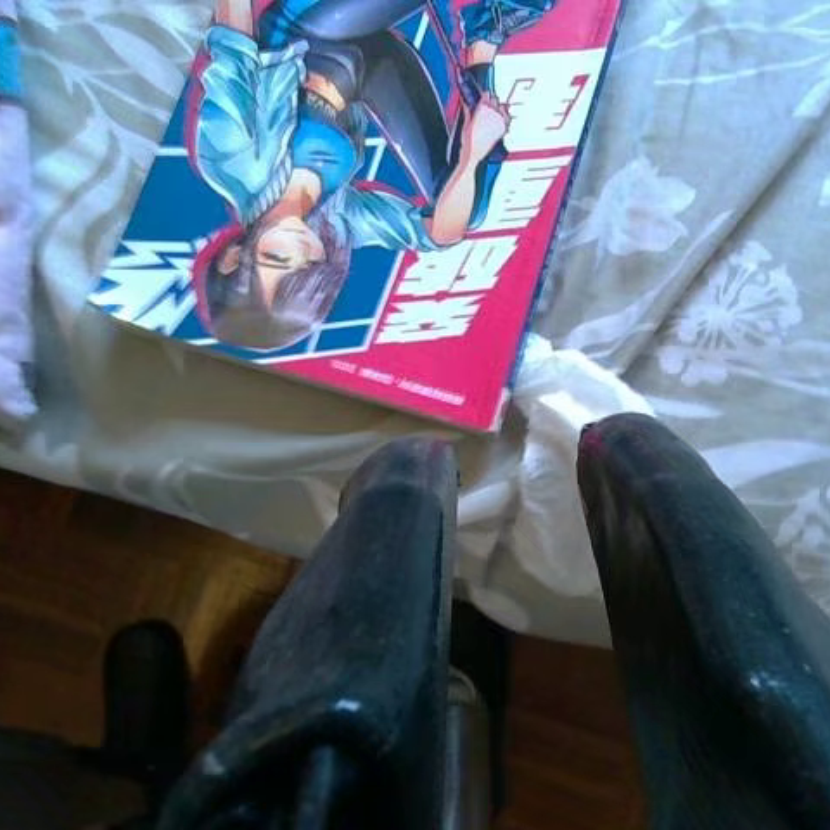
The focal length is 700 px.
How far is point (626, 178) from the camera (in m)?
0.281
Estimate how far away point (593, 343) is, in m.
0.266
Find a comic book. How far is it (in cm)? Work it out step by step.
Position in the image: (344, 220)
Opposite edges: (178, 105), (557, 219)
Span in the image = √((557 - 178)² + (219 - 105)²) = 396 px
True span ≈ 15.2 cm
Distance = focal length · true span / span in the image = 700 · 15.2 / 396 = 26.9 cm
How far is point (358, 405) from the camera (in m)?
0.262
